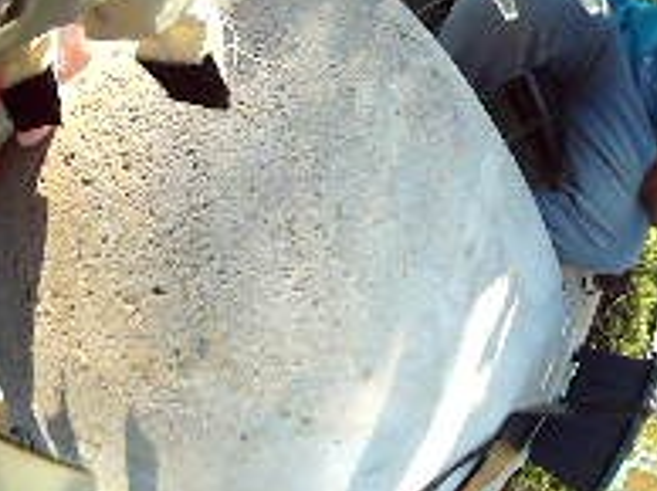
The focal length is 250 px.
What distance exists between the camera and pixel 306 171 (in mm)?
135

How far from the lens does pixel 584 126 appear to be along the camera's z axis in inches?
12.34

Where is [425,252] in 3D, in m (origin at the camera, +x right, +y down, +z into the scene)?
(0.070, 0.004, 0.179)

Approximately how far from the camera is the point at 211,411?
12.3 centimetres

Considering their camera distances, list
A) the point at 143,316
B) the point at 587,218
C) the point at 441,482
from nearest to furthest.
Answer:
the point at 143,316
the point at 441,482
the point at 587,218

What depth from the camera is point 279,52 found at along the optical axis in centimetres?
12.0

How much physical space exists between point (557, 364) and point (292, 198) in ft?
2.397

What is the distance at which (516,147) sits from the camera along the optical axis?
59.6cm

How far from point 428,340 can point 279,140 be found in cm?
18.2

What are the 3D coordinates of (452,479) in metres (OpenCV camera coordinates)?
(0.193, 0.388, 0.283)

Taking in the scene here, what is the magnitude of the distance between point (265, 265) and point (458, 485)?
53.8cm

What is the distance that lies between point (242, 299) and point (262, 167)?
0.218 feet

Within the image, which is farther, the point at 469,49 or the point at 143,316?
the point at 469,49

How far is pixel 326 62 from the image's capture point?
13.2cm

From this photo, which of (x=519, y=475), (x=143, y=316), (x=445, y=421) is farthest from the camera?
(x=519, y=475)

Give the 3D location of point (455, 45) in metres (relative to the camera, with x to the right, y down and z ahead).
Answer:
(0.170, -0.300, 0.289)

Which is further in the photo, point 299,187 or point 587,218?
point 587,218

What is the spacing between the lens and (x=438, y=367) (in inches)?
8.01

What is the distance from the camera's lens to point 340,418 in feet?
0.531

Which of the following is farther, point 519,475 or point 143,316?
point 519,475

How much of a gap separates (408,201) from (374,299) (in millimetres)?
70

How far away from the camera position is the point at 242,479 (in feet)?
0.436

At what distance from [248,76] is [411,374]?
23.3cm
